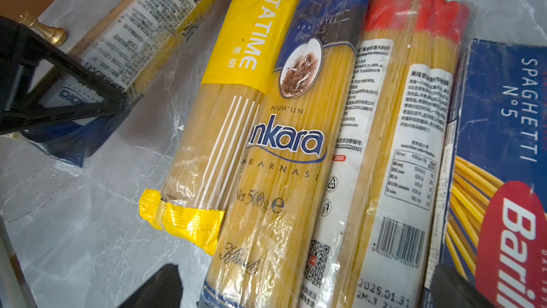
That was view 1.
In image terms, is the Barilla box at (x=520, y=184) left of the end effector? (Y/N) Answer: N
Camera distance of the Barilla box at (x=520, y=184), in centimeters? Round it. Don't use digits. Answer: fourteen centimetres
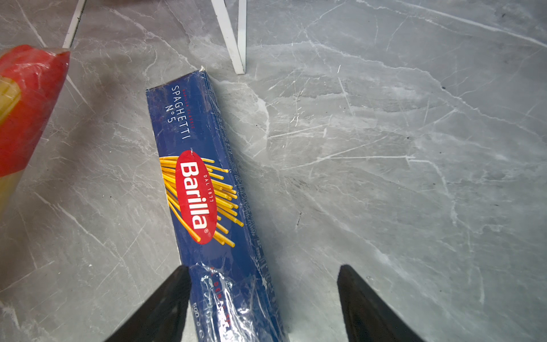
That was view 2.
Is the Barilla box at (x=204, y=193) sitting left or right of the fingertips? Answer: left
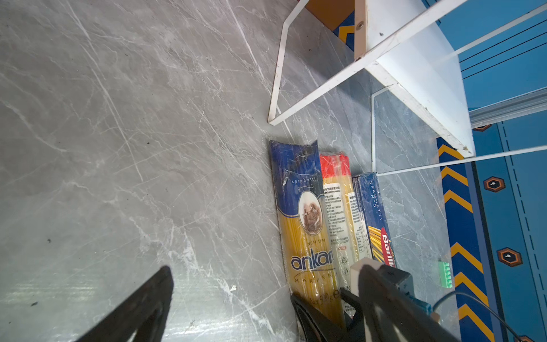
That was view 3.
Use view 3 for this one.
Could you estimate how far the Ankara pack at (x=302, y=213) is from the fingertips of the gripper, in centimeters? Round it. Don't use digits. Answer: nineteen centimetres
